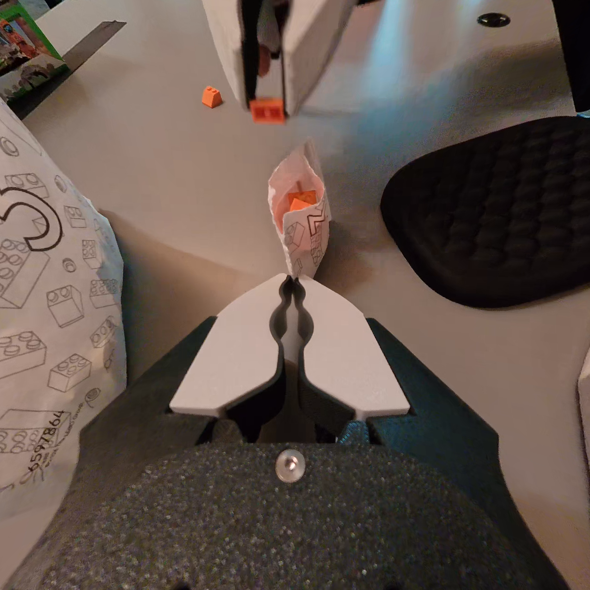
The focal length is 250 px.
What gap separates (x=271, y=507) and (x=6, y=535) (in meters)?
0.19

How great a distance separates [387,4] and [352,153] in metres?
0.29

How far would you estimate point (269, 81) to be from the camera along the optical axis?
280mm

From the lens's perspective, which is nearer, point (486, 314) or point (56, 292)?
point (56, 292)

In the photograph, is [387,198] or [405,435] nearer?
[405,435]

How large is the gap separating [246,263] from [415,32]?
14.18 inches

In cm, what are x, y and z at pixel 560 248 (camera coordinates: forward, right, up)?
(14.5, 15.5, 2.7)

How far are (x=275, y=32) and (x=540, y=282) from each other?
202 millimetres

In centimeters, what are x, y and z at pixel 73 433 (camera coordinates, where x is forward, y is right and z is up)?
(11.9, -10.6, -6.6)

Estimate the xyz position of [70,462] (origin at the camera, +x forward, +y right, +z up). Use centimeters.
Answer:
(12.0, -10.9, -8.2)

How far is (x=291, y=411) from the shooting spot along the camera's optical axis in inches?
5.52

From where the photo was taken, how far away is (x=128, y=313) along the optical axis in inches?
6.87

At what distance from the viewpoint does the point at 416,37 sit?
0.29 metres

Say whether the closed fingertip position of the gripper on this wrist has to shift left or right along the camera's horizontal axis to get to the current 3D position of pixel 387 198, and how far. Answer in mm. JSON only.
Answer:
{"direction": "right", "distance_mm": 70}

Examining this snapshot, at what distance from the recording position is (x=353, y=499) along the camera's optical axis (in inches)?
1.76

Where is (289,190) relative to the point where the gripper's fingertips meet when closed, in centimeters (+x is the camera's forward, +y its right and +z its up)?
(-0.6, -0.2, 4.9)

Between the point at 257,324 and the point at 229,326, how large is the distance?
1.0cm

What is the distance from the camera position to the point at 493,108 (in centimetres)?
22.8

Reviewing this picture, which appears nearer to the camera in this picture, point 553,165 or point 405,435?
point 405,435

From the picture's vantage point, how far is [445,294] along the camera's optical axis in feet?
0.51

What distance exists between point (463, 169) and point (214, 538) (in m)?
0.23

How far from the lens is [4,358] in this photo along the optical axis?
9.3cm

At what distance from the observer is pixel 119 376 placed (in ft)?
0.47

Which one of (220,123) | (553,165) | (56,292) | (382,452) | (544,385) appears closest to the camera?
(382,452)

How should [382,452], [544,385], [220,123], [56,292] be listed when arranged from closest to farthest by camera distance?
1. [382,452]
2. [56,292]
3. [544,385]
4. [220,123]

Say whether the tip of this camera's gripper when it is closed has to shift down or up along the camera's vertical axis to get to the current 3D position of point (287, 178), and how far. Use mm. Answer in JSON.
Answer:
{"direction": "up", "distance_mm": 55}

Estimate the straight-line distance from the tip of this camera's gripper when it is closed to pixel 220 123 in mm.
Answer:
216
